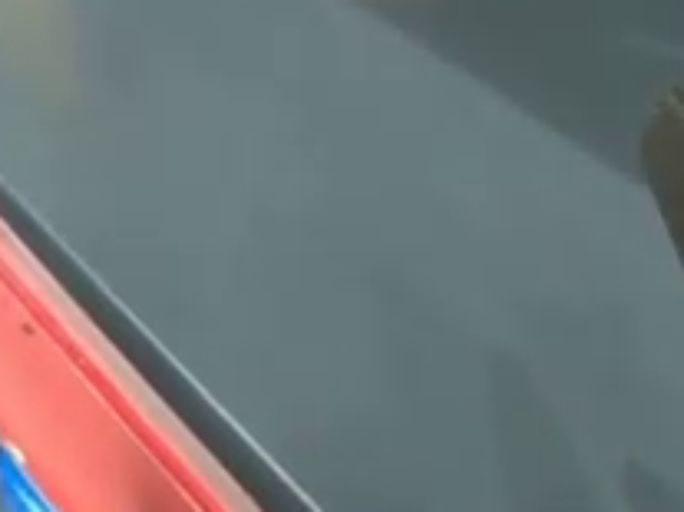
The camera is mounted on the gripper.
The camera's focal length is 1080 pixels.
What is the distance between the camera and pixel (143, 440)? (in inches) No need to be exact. around 10in
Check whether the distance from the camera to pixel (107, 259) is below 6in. no
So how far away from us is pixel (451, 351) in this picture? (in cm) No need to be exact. around 26cm
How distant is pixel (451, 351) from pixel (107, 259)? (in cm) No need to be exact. around 8cm
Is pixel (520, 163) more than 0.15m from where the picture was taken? yes
